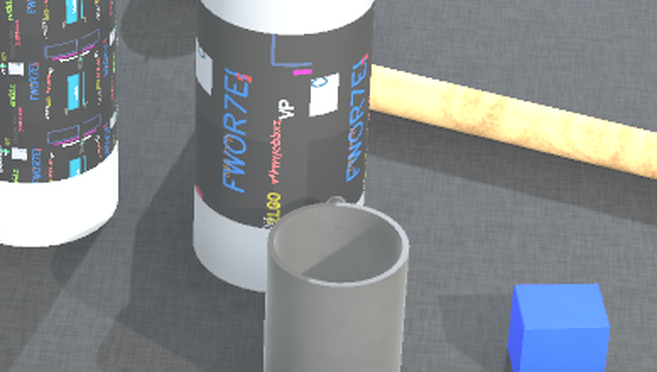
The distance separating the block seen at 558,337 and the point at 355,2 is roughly 0.19 m.
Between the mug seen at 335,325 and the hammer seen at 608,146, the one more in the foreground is the mug.
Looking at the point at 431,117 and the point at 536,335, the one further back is the point at 431,117.
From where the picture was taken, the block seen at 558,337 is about 1.22 m away.
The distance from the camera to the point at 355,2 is 1.21 m.
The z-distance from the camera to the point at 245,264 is 1.29 m.
